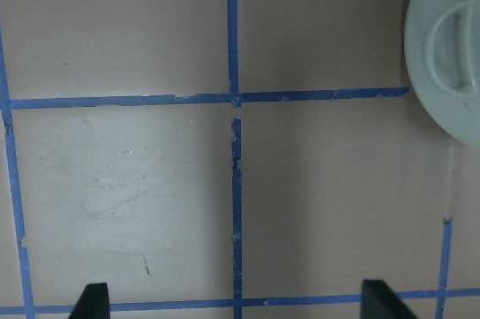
Measured only along the gripper's pointing direction, how far away from the fingertips is the lid @ (443, 23)? Roughly is fine. 168 millimeters
The lid @ (443, 23), left or right of the fingertips, and how much? Roughly is fine. Right 174 millimeters
